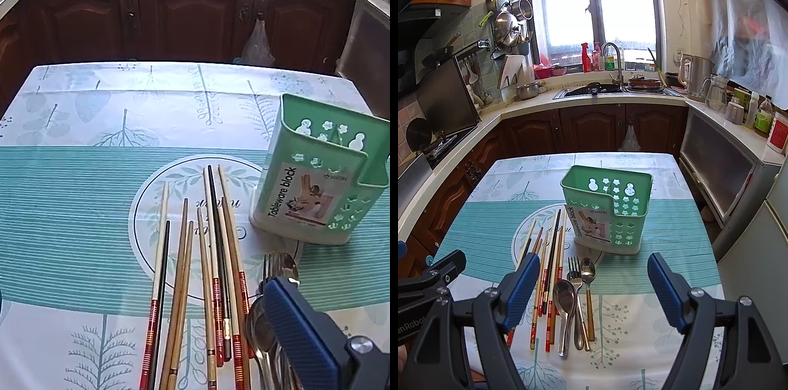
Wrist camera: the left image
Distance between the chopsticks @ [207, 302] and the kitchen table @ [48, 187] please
264 mm
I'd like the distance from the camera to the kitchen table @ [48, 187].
414 mm
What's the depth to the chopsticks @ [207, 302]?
338 mm
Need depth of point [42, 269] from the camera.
341 mm
